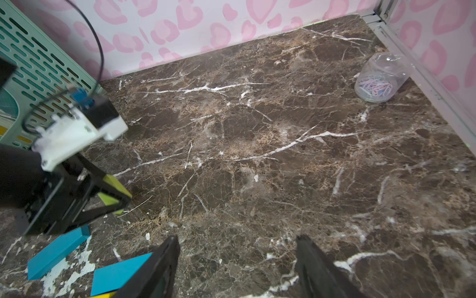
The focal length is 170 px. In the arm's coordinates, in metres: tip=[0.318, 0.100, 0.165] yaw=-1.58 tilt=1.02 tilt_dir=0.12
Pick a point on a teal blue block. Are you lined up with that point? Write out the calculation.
Teal blue block: at (68, 241)
Where the gripper would land if lowered vertically: (260, 253)
Error right in the image ≈ -0.306 m
Error up in the image ≈ 0.012 m
Image right, in the arm's axes = (cos(yaw), sin(yaw)) = (cos(-1.58), sin(-1.58)) = (-0.009, -1.000)
Image up, in the arm's axes = (-sin(yaw), cos(yaw)) = (1.000, -0.009)
Move = error right × image right + error up × image up = -0.306 × (-0.009, -1.000) + 0.012 × (1.000, -0.009) = (0.015, 0.306) m
Goal = tip + move = (0.318, 0.100) + (0.015, 0.306) = (0.333, 0.406) m
Length of the move = √(0.015² + 0.306²) = 0.306 m
Lined up (within 0.02 m)? 0.306 ≥ 0.02, so no
